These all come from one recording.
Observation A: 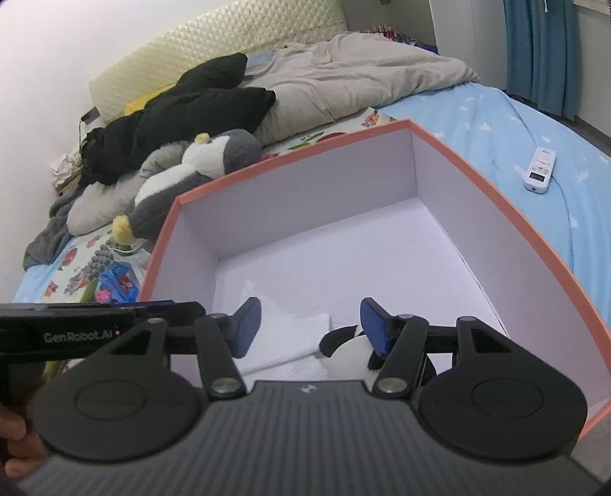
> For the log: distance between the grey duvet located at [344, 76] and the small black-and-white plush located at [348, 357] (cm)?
Roughly 73.4 cm.
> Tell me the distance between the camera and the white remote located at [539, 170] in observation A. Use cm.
Roughly 32.2 cm.
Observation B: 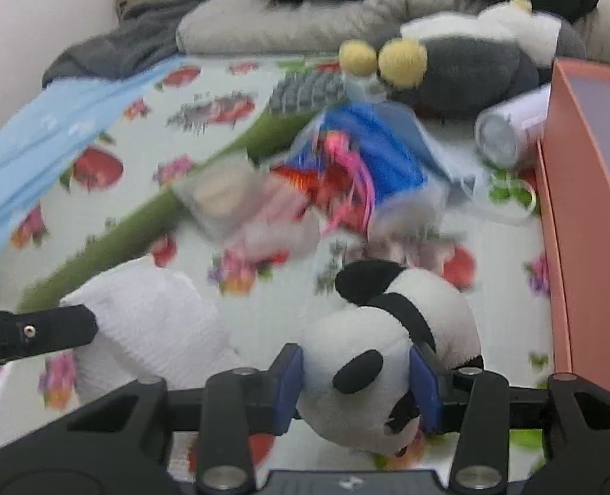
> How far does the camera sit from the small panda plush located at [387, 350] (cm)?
Roughly 14.8 cm.
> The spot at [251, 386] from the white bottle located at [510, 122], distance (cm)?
Roughly 35.6 cm.
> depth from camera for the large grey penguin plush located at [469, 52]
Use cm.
Roughly 37.8 cm.
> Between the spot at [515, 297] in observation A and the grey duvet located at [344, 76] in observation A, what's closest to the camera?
The spot at [515, 297] in observation A.
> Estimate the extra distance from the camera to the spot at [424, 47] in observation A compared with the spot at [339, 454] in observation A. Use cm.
Roughly 136.3 cm.
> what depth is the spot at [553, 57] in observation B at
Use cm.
Roughly 41.6 cm.
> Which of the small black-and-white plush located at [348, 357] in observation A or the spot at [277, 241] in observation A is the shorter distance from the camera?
The small black-and-white plush located at [348, 357] in observation A.
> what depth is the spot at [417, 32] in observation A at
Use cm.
Roughly 142.1 cm.
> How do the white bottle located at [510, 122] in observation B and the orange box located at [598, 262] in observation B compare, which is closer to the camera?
The orange box.
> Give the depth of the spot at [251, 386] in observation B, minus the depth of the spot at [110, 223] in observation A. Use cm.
-53.1 cm.
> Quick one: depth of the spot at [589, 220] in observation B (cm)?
Roughly 20.8 cm.
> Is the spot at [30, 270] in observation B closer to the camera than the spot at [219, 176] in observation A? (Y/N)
Y.
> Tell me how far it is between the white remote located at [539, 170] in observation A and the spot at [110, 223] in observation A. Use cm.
Roughly 95.5 cm.
